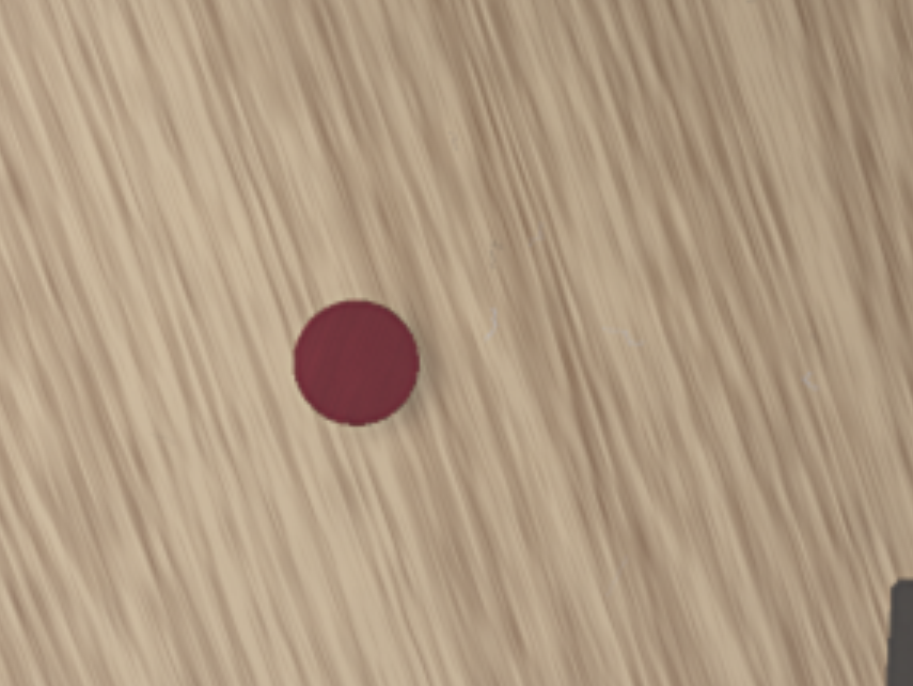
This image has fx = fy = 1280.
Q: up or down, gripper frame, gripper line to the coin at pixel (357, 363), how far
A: Up: 1.3 cm.
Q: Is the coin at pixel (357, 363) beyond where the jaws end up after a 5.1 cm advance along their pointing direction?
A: Yes.
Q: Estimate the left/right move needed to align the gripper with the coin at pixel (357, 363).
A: Left: 0.7 cm.
